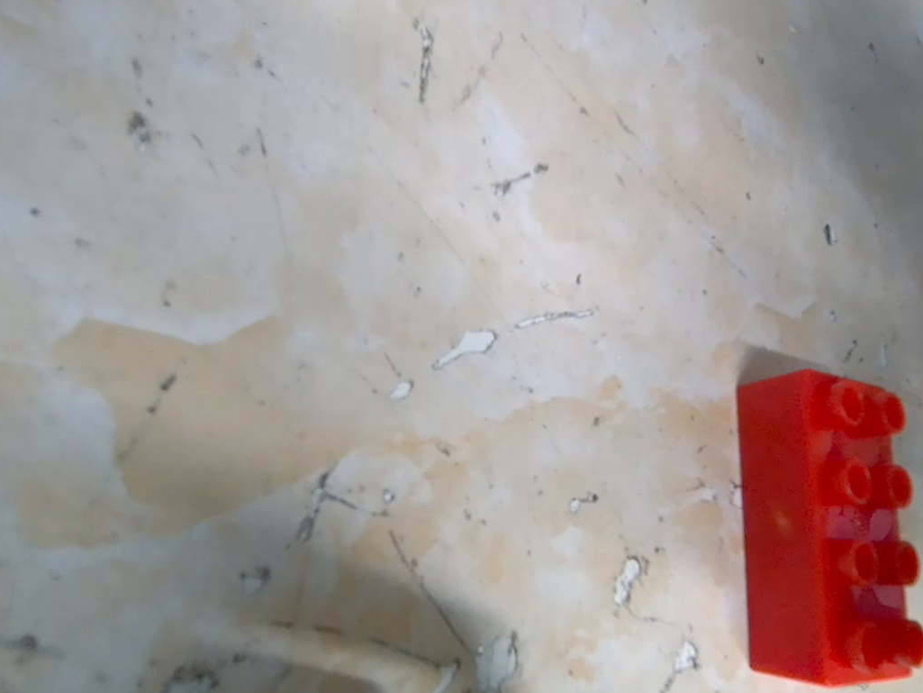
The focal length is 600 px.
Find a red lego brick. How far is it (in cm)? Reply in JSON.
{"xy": [830, 565], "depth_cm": 12.7}
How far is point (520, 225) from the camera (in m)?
0.13
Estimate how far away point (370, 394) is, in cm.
10.6
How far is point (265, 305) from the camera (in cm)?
10.0
